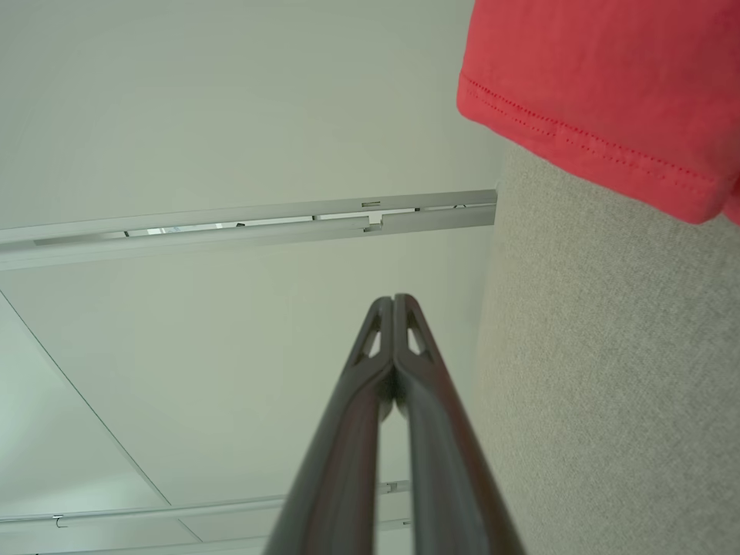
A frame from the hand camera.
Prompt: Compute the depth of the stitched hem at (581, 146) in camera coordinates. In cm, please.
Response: It's 14.0 centimeters away.

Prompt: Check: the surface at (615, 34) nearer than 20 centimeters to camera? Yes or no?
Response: Yes.

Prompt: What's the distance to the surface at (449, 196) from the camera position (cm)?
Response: It's roughly 71.4 centimeters from the lens.

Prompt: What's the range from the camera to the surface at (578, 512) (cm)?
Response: Estimated at 24.7 centimeters.

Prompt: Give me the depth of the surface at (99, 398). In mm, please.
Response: About 950 millimeters from the camera.

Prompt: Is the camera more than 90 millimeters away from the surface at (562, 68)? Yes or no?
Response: Yes.

